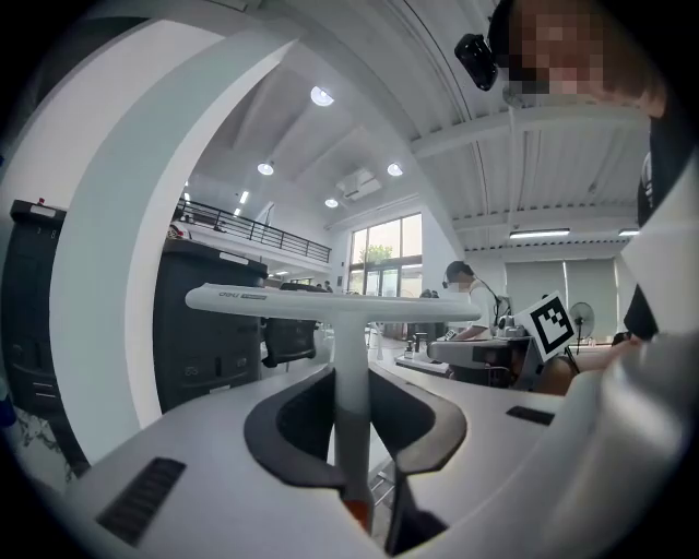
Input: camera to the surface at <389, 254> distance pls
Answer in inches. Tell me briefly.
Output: From the lens, the surface at <389, 254> is about 222.3 inches away.
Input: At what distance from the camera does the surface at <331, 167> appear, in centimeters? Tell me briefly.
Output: Seen from the camera, the surface at <331, 167> lies at a depth of 504.9 centimeters.
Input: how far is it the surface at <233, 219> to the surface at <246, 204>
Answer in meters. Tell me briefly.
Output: A string stretched from the surface at <233, 219> to the surface at <246, 204> would measure 0.870 meters.
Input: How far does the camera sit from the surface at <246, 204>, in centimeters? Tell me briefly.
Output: In camera coordinates, the surface at <246, 204> has a depth of 521.3 centimeters.
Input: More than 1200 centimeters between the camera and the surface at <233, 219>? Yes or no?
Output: no
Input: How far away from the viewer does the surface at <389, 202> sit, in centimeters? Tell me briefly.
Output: In this image, the depth of the surface at <389, 202> is roughly 526.3 centimeters.
